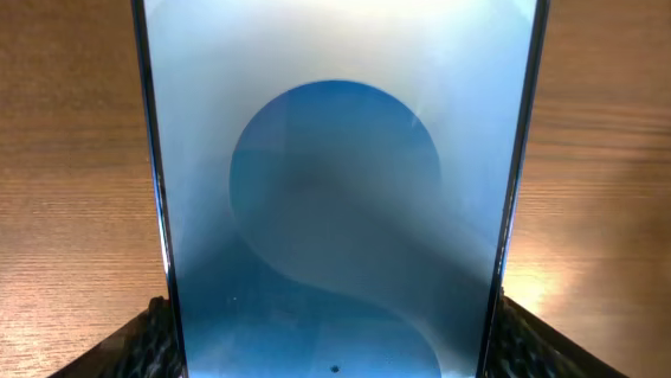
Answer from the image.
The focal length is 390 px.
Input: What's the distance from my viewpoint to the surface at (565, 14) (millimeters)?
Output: Estimated at 232 mm.
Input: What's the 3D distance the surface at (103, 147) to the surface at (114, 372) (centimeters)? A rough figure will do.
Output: It comes to 19 cm.
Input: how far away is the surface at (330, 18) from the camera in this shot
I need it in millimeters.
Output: Maybe 67 mm.
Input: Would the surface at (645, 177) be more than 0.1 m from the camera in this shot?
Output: yes
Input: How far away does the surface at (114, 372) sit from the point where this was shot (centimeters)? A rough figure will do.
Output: 7 cm or so.
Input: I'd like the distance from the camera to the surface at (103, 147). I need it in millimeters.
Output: I'd say 218 mm.
